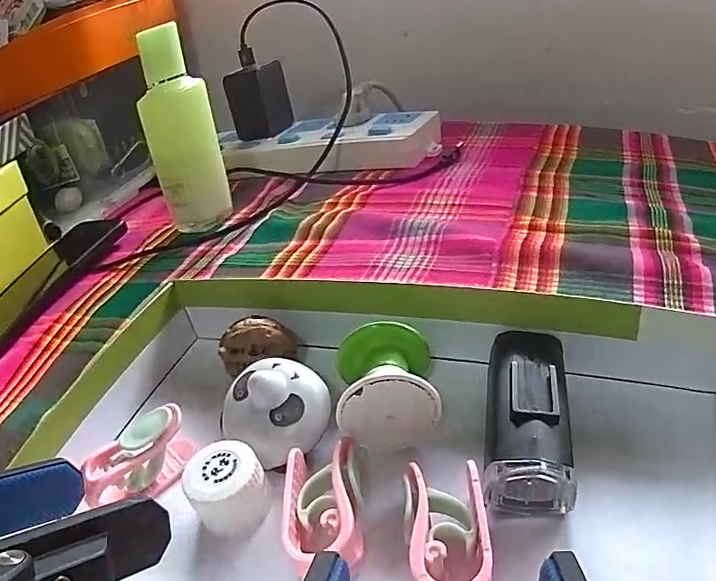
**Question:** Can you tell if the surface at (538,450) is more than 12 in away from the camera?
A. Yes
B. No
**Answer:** B

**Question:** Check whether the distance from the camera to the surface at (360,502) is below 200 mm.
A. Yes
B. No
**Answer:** A

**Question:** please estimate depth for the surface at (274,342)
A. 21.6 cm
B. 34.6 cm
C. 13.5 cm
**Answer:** A

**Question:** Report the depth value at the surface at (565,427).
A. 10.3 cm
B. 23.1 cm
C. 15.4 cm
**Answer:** C

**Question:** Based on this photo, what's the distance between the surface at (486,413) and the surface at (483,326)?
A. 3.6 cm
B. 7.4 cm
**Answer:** A

